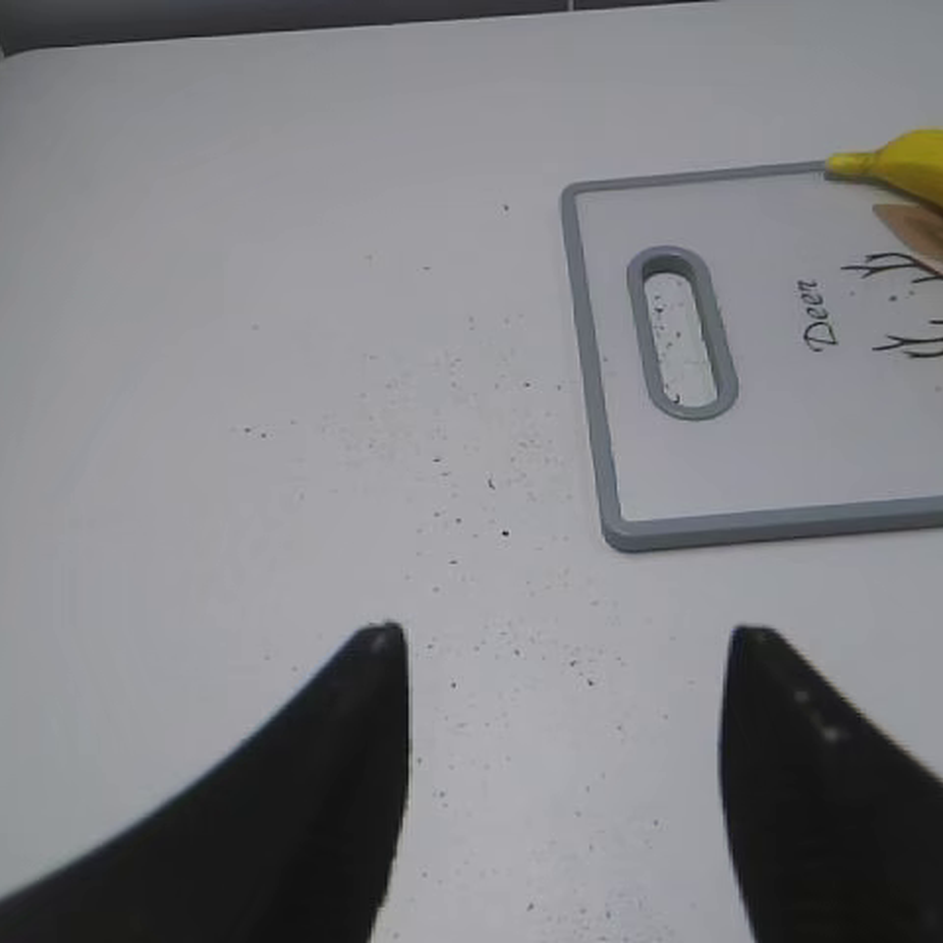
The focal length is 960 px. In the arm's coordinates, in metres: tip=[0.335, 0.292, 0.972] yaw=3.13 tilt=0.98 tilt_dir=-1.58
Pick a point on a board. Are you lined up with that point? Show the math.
Board: pixel (739, 482)
Spot straight below the gripper: below the picture
Error right in the picture ≈ 0.077 m
Error up in the picture ≈ 0.177 m
Picture right, in the arm's axes = (cos(yaw), sin(yaw)) = (cos(3.13), sin(3.13)) = (-1.000, 0.012)
Picture up, in the arm's axes = (-sin(yaw), cos(yaw)) = (-0.012, -1.000)
Move = error right · picture right + error up · picture up = 0.077 · (-1.000, 0.012) + 0.177 · (-0.012, -1.000) = (-0.079, -0.176) m
Target = tip + move = (0.335, 0.292) + (-0.079, -0.176) = (0.256, 0.116) m
Length of the move = √((-0.079)² + (-0.176)²) = 0.193 m
Lined up (within 0.02 m)? 0.193 ≥ 0.02, so no
